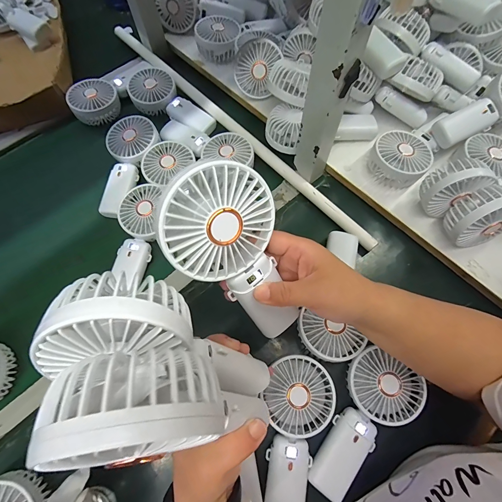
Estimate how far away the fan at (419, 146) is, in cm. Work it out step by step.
Opposite edges: (377, 178), (488, 98)
Actual size ≈ 21.8 cm
Size in the image = √((488 - 377)² + (178 - 98)²) = 137 px
Focal length ≈ 290 px
Distance = focal length · actual size / size in the image = 290 · 21.8 / 137 = 46.1 cm
